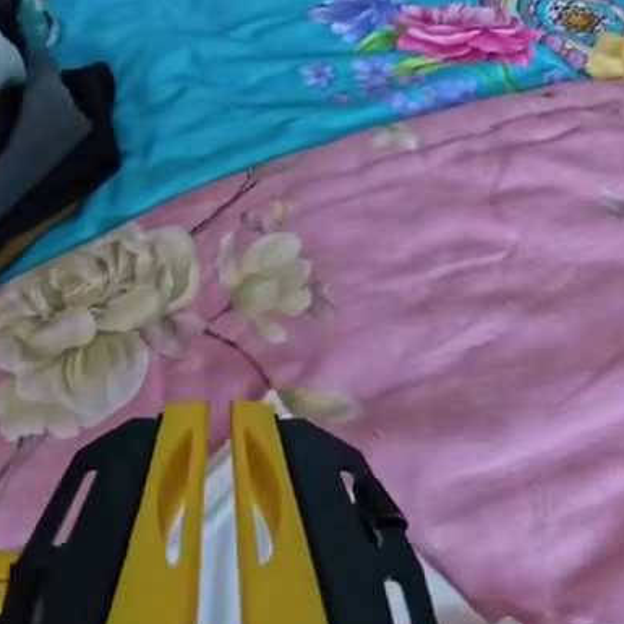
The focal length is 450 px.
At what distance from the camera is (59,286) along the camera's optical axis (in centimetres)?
33.8

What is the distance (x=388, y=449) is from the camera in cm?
23.9

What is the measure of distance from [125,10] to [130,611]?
2.219 feet

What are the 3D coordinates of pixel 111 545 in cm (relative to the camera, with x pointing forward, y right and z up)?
(6.6, -3.4, -4.0)

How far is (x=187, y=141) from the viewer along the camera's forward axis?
15.35 inches

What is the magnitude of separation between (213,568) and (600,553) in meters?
0.215

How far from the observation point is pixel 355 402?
0.255 meters

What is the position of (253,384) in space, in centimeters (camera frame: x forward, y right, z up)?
(27.3, -3.5, -4.4)

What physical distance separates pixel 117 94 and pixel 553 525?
1.720 feet

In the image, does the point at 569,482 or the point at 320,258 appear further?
the point at 320,258

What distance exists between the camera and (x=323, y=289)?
29.4 cm

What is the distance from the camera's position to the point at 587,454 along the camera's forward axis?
218mm

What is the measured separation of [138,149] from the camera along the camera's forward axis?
396mm

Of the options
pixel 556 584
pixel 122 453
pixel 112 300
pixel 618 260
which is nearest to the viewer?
pixel 122 453

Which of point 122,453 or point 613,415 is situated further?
point 613,415

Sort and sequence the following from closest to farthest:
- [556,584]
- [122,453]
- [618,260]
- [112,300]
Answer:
[122,453] → [556,584] → [618,260] → [112,300]

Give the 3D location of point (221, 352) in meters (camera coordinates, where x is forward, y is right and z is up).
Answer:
(0.288, -0.058, -0.025)

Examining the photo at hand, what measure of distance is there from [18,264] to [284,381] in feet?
0.913

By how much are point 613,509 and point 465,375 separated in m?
0.111

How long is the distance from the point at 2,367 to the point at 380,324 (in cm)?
28.5

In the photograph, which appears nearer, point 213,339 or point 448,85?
point 213,339

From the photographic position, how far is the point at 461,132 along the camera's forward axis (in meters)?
0.341

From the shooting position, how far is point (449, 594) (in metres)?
0.199
